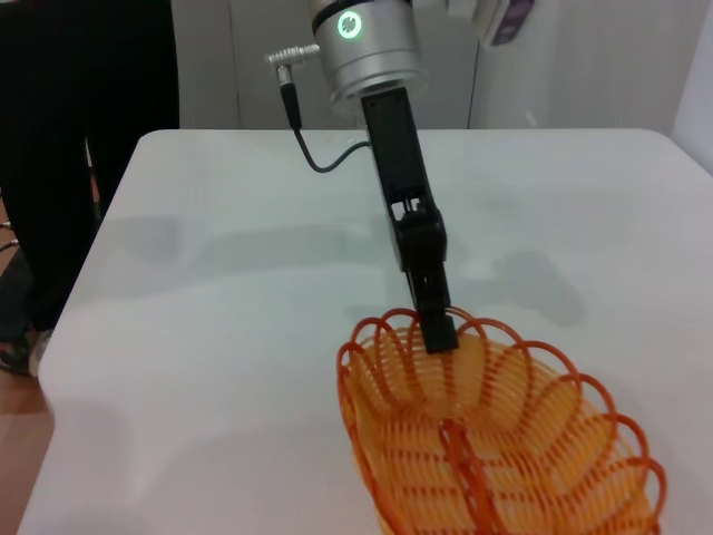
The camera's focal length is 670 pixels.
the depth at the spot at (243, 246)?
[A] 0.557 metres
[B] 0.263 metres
[A]
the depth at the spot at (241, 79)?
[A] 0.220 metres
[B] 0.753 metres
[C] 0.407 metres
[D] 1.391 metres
[D]
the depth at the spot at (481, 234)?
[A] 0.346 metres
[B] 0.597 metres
[B]
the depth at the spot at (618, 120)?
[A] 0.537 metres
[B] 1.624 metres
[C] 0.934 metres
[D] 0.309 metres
[C]
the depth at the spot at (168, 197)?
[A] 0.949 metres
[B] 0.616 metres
[B]
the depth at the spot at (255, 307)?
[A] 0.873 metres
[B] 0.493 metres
[B]
